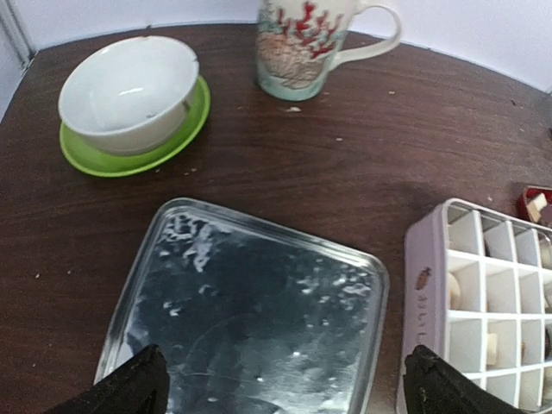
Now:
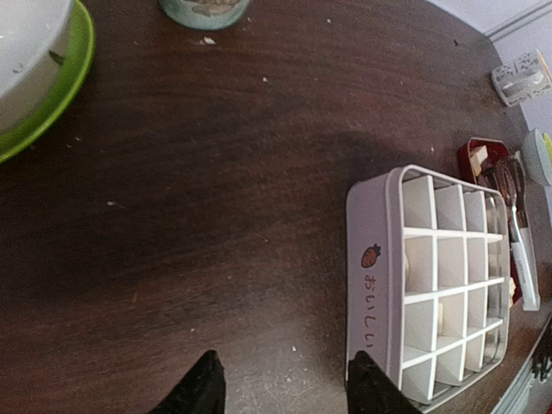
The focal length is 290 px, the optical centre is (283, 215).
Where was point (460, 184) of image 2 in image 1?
[509, 219]
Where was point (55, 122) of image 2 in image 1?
[176, 156]
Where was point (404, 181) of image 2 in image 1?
[455, 218]
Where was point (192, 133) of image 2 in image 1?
[281, 175]
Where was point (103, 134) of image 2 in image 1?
[213, 168]
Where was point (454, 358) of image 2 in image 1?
[508, 390]
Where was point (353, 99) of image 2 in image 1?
[413, 156]
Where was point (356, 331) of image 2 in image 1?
[409, 349]
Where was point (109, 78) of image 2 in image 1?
[219, 130]
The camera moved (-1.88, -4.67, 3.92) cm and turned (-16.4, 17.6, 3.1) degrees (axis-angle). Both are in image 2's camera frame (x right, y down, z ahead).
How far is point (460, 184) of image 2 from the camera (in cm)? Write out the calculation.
Match in image 1: (509, 219)
Lens distortion: too large to triangulate
Depth by eye ≈ 21.8 cm
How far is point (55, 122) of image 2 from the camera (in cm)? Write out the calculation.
Match in image 1: (176, 156)
Lens distortion: too large to triangulate
Depth by eye ≈ 13.8 cm
